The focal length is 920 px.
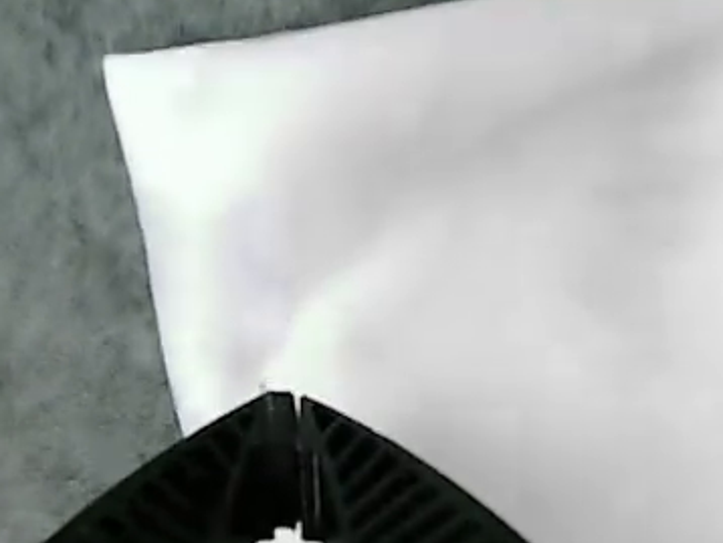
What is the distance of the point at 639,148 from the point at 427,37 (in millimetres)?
45

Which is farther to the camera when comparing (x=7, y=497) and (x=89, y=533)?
(x=7, y=497)

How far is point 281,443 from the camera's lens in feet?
0.402

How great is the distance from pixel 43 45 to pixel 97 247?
0.040m

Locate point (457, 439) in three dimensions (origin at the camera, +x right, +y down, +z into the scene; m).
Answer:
(0.018, 0.031, 0.173)

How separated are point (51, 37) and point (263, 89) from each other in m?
0.044

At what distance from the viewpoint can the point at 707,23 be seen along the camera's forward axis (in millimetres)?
175

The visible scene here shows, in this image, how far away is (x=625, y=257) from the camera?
17.5 centimetres

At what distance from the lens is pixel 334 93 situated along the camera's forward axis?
16.8 cm

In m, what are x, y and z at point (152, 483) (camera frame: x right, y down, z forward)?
(-0.025, 0.025, 0.109)

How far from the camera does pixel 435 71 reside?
0.557ft

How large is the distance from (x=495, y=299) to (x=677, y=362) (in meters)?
0.037

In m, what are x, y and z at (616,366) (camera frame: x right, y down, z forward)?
(0.048, 0.018, 0.176)

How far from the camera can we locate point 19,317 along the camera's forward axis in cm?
17.9

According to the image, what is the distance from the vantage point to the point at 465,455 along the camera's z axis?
0.173m

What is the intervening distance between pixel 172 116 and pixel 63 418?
0.065m

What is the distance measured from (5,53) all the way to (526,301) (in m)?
0.110

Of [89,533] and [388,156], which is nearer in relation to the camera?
[89,533]

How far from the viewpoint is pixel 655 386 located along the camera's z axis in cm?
17.7

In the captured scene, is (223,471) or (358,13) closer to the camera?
(223,471)

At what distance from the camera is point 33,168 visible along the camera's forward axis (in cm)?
17.7
